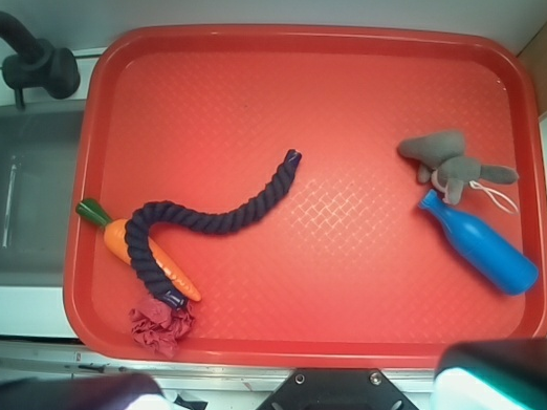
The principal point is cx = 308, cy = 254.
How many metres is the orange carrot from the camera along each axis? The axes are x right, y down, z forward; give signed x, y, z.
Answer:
-0.181, -0.038, 0.277
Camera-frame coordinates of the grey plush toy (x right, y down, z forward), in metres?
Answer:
0.108, -0.085, 0.278
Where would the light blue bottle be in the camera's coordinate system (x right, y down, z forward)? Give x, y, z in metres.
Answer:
0.156, 0.006, 0.275
